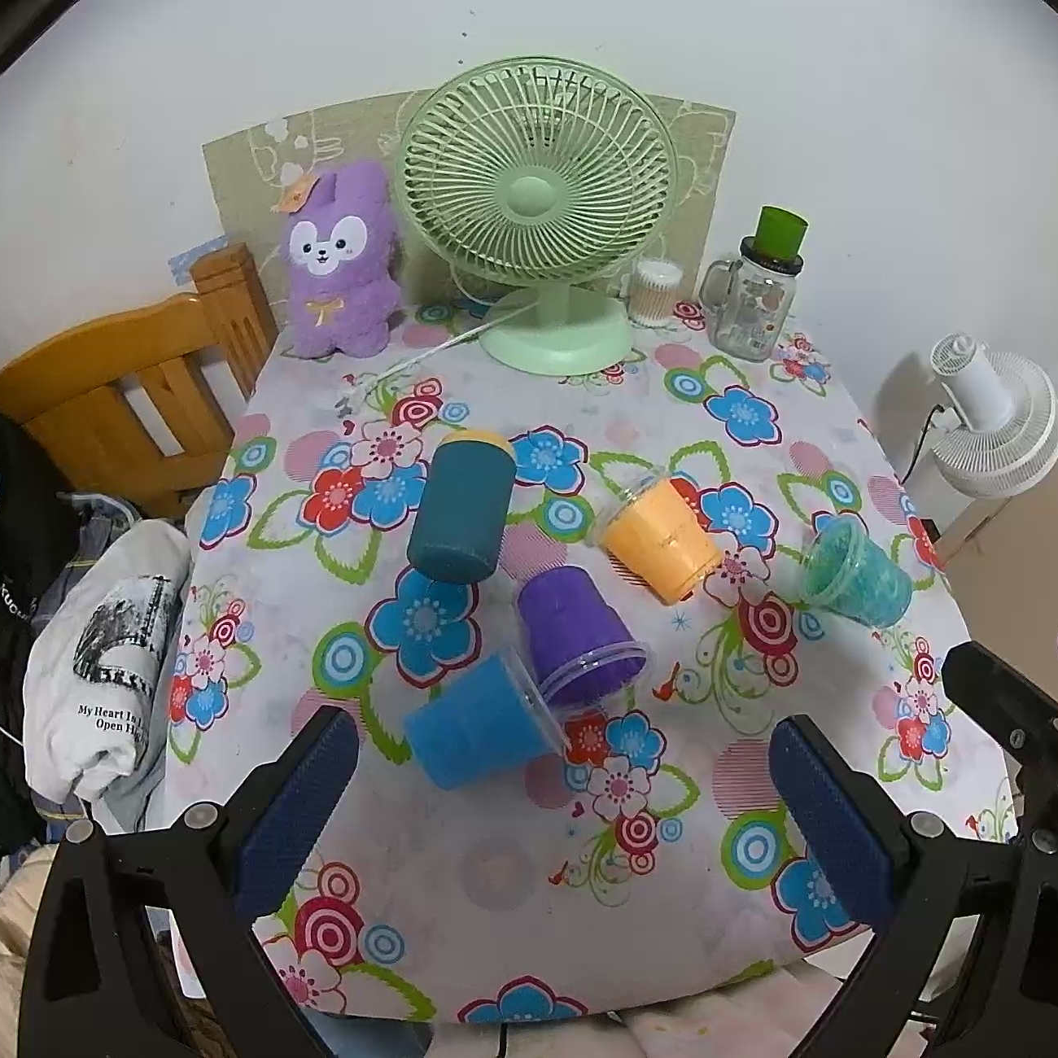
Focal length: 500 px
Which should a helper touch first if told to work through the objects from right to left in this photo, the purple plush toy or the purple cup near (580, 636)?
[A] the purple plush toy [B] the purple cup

B

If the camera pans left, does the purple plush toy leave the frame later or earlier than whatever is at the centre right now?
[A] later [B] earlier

A

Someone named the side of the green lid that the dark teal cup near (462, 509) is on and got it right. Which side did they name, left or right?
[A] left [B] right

A

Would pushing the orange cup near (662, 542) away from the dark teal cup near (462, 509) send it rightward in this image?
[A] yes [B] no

A

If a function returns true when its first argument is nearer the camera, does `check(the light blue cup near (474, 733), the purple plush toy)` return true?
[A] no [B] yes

B

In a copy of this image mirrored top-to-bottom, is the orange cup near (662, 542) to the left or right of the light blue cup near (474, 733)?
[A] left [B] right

B

